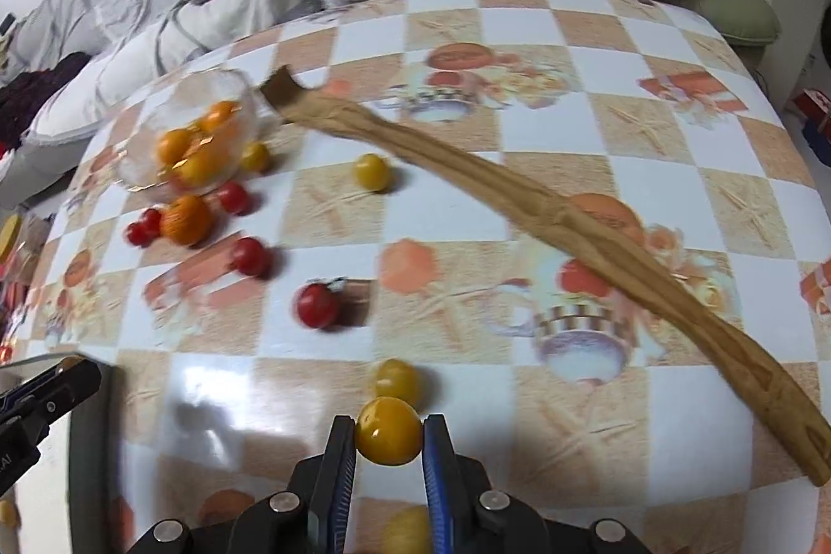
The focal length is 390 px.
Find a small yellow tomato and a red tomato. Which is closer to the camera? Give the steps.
Small yellow tomato: pixel (390, 431), depth: about 11.1 cm
Red tomato: pixel (317, 306), depth: about 18.1 cm
Comparison: 11.1 < 18.1
Closer: small yellow tomato
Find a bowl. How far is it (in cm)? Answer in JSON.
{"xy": [188, 99], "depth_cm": 25.8}
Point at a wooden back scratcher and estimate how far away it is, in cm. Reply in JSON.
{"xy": [537, 209], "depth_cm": 17.6}
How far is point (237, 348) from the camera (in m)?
0.206
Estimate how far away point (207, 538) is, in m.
0.066
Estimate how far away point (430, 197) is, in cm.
20.4
